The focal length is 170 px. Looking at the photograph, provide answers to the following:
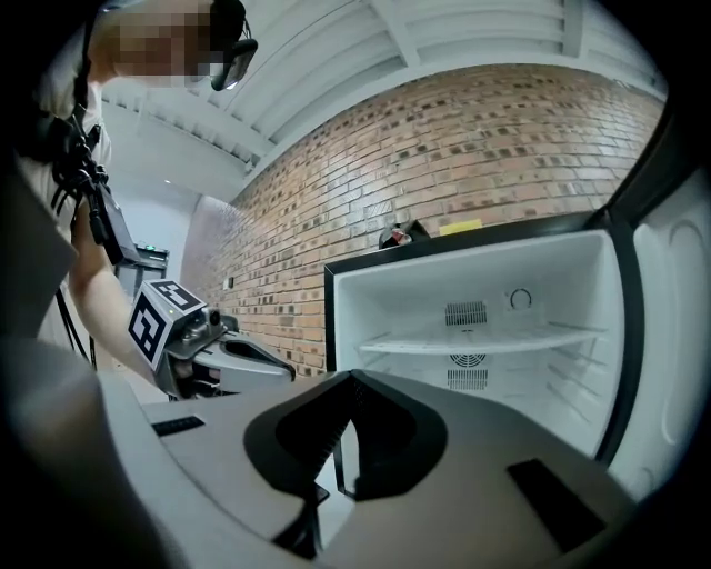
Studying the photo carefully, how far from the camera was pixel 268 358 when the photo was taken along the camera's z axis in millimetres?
175

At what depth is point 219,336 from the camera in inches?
6.99

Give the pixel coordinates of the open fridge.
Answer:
[421, 295]

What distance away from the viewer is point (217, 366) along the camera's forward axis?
12.8 cm

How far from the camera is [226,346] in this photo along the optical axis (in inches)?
6.64

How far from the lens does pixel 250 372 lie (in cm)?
14.1

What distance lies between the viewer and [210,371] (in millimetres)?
125

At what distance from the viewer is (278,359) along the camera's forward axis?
0.575 ft
